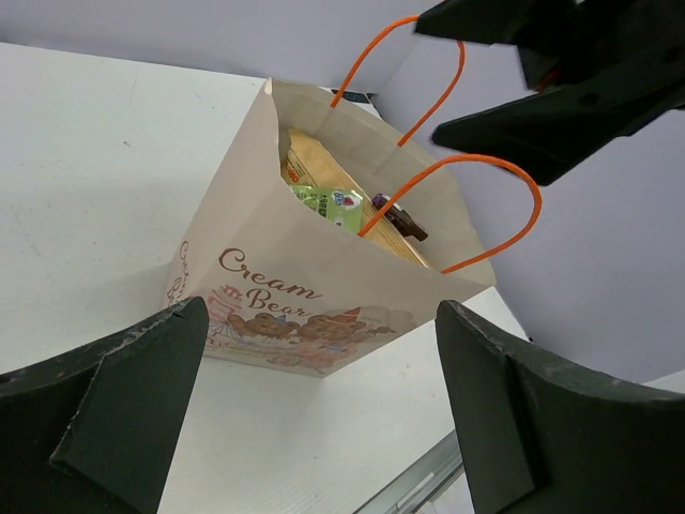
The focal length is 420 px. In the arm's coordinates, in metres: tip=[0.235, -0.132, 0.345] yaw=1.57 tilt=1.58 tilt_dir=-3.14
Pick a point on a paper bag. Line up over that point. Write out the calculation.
Paper bag: at (303, 295)
Going straight down, the gripper lands at: (135, 484)
Offset right in the picture ≈ 0.065 m
Offset up in the picture ≈ 0.119 m
Picture right, in the arm's axes = (cos(yaw), sin(yaw)) = (cos(1.57), sin(1.57)) = (0.001, 1.000)
Picture up, in the arm's axes = (-sin(yaw), cos(yaw)) = (-1.000, 0.001)
Move = offset right * picture right + offset up * picture up = 0.065 * (0.001, 1.000) + 0.119 * (-1.000, 0.001) = (-0.119, 0.065) m
New position = tip + move = (0.235, -0.132) + (-0.119, 0.065) = (0.116, -0.067) m
Length of the move = sqrt((-0.119)^2 + 0.065^2) = 0.136 m
Lined up before moving (within 0.02 m)? 0.136 >= 0.02, so no
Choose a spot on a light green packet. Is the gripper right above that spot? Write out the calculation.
Light green packet: at (338, 206)
Going straight down, the gripper lands at: (135, 484)
Offset right in the picture ≈ 0.069 m
Offset up in the picture ≈ 0.184 m
Picture right, in the arm's axes = (cos(yaw), sin(yaw)) = (cos(1.57), sin(1.57)) = (0.001, 1.000)
Picture up, in the arm's axes = (-sin(yaw), cos(yaw)) = (-1.000, 0.001)
Move = offset right * picture right + offset up * picture up = 0.069 * (0.001, 1.000) + 0.184 * (-1.000, 0.001) = (-0.184, 0.069) m
New position = tip + move = (0.235, -0.132) + (-0.184, 0.069) = (0.051, -0.063) m
Length of the move = sqrt((-0.184)^2 + 0.069^2) = 0.197 m
Lined up (within 0.02 m)? 0.197 >= 0.02, so no
